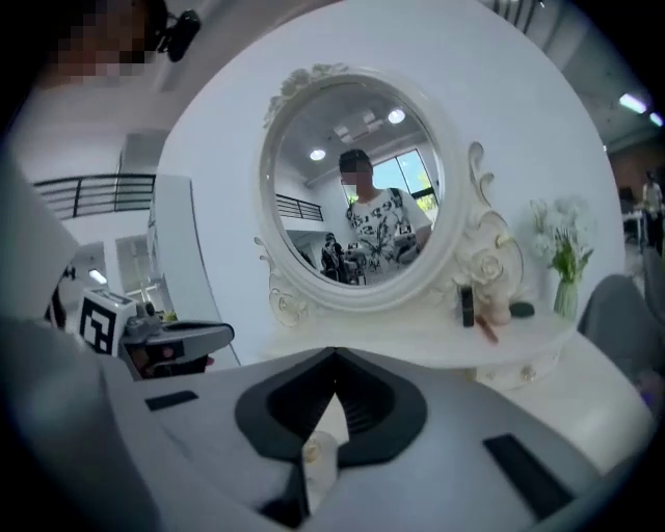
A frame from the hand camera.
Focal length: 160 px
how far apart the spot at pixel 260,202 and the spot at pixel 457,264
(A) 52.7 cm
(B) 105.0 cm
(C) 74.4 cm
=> (A)
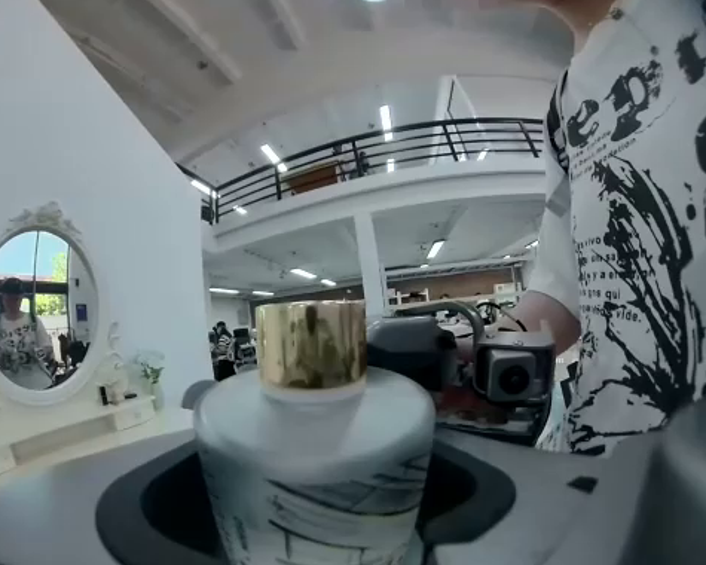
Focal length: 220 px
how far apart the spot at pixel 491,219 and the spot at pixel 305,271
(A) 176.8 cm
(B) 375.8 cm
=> (B)
